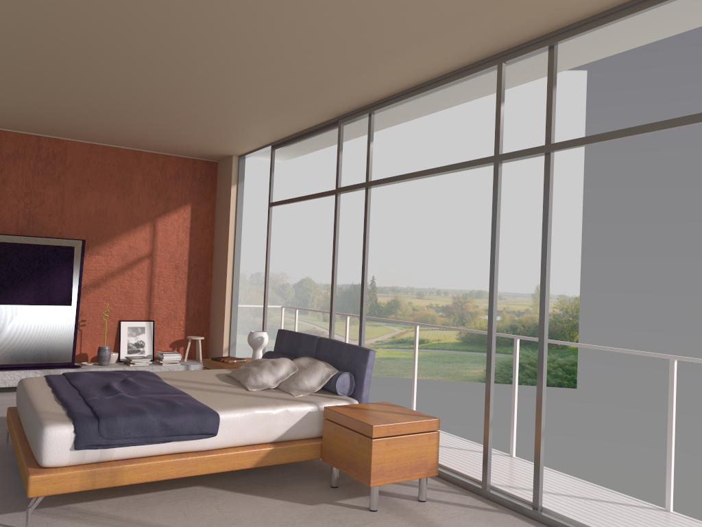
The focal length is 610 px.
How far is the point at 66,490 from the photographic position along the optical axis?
3.51 metres

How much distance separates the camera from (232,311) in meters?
8.41

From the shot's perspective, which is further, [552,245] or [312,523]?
[552,245]

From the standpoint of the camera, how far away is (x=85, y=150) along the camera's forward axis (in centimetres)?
796

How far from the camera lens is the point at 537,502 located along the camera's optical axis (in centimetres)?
392

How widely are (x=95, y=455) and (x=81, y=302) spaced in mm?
4763

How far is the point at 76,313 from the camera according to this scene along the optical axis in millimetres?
7491

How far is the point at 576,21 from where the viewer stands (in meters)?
3.80

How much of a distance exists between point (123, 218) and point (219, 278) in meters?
1.51

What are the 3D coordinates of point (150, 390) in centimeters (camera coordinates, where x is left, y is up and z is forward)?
(150, -95, 455)

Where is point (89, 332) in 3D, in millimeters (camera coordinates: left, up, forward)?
(3433, -904, 7980)

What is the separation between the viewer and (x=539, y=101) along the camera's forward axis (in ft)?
80.6

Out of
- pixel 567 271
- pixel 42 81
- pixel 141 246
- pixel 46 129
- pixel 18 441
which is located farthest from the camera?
pixel 567 271

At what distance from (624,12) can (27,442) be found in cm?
463

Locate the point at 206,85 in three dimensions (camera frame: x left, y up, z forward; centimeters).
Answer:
(129, 158, 540)

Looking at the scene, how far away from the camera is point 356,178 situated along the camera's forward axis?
25363 mm

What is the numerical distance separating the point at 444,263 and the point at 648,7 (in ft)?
70.6

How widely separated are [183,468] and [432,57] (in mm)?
3346

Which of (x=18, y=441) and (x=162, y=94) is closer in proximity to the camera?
(x=18, y=441)

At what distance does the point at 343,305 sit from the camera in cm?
2523

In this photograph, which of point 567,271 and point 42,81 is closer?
point 42,81

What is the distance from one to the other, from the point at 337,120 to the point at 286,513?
392 cm

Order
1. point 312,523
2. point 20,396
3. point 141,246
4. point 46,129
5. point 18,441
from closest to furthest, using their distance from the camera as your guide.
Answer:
point 312,523
point 18,441
point 20,396
point 46,129
point 141,246
